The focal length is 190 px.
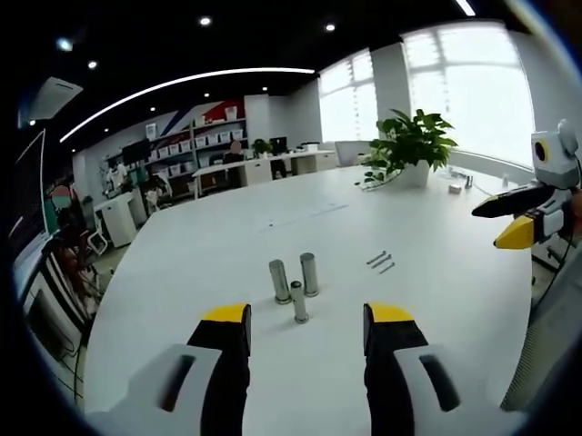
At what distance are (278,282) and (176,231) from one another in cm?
48.4

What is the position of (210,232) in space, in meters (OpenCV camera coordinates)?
(-0.261, 0.034, 0.501)

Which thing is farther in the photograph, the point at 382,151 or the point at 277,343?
the point at 382,151

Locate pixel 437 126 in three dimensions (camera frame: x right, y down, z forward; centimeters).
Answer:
(59.1, -41.4, 61.6)

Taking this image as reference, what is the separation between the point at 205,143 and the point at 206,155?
33.2 cm

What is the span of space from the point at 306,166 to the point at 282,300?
3.573 meters

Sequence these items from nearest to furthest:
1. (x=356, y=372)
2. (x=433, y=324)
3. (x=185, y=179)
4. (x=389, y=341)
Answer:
(x=389, y=341)
(x=356, y=372)
(x=433, y=324)
(x=185, y=179)

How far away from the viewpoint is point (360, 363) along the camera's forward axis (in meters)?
0.156

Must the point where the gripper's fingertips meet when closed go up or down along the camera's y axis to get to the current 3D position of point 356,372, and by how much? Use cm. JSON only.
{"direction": "down", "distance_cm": 9.7}

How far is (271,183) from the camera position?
3.355ft

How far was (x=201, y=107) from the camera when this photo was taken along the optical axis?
13.897ft

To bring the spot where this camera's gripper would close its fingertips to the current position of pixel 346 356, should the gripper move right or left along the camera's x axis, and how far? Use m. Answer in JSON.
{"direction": "right", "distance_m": 0.044}

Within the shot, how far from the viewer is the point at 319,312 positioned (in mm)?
233

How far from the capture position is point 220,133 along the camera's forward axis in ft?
14.872

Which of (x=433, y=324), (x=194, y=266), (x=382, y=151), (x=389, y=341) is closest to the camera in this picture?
(x=389, y=341)

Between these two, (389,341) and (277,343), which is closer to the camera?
(389,341)

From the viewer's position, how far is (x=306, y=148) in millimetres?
3942

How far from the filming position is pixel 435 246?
1.089ft

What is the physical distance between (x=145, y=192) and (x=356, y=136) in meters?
4.512

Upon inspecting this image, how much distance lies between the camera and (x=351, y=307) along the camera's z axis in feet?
0.769

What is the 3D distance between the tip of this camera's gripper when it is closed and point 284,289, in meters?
0.141

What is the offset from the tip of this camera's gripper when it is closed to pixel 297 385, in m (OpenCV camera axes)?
(-0.009, 0.106, 0.025)

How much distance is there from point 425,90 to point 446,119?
0.524 metres

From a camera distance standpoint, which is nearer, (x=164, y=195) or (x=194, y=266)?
(x=194, y=266)

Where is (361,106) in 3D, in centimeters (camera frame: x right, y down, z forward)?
(108.5, -212.5, 300.9)

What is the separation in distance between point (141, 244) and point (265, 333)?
1.780 feet

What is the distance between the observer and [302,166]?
374.1 cm
